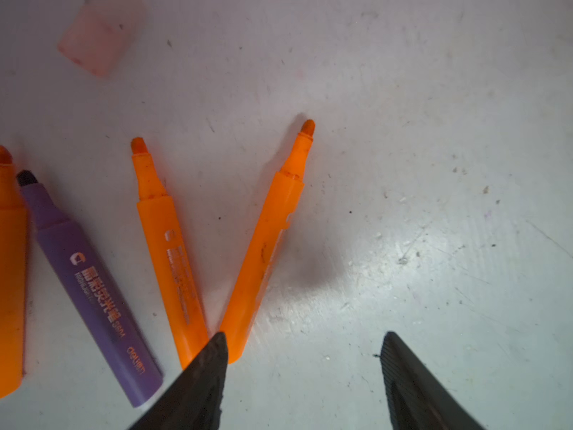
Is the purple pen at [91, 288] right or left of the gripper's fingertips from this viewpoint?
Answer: left
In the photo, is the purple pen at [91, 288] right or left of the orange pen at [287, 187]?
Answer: left
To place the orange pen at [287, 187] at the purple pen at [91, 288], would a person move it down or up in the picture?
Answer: down
